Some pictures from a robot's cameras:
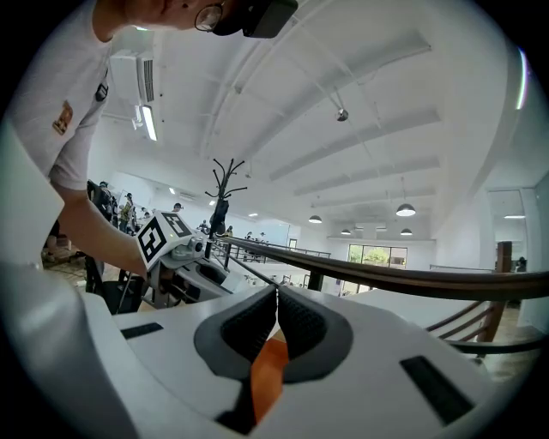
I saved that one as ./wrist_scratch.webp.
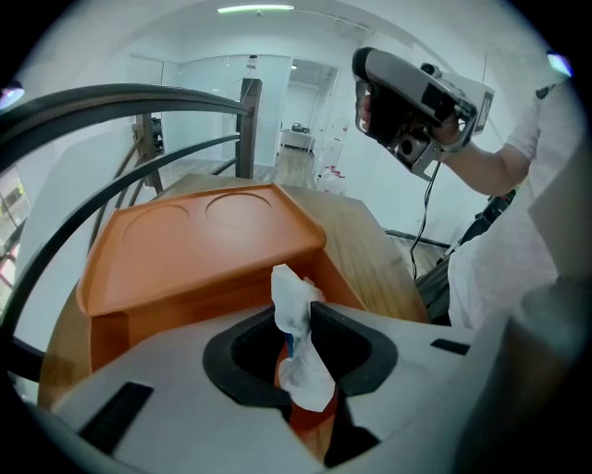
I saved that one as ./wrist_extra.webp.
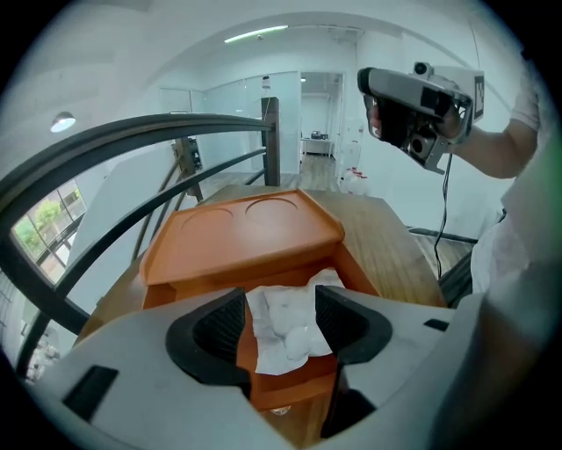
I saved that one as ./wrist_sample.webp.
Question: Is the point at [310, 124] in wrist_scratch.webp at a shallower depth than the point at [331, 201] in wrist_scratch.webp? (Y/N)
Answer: Y.

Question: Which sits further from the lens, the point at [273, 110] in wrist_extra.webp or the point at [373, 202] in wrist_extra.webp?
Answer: The point at [273, 110] in wrist_extra.webp.

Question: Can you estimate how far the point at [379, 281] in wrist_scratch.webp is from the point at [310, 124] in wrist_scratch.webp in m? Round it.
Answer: 4.1 meters.

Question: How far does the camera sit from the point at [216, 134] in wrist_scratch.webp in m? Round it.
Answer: 3.4 meters.

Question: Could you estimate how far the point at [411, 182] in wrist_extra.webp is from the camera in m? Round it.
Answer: 1.5 meters.

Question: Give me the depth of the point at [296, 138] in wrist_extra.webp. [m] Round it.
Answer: 6.3 meters.

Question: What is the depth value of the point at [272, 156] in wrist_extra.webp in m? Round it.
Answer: 3.4 meters.

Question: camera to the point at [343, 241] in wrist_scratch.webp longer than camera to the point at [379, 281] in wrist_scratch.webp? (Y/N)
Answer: Y.

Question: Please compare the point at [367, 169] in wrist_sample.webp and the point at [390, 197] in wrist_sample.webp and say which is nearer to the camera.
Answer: The point at [390, 197] in wrist_sample.webp.

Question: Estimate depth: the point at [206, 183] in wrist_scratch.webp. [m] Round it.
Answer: 6.7 meters.

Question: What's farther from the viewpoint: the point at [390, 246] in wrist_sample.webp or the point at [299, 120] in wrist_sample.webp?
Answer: The point at [299, 120] in wrist_sample.webp.

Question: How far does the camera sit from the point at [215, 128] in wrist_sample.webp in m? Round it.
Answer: 0.5 meters.

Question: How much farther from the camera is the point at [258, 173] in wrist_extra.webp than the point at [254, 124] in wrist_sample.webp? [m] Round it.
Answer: 2.1 meters.

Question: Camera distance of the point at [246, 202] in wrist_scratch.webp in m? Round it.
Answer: 7.0 meters.

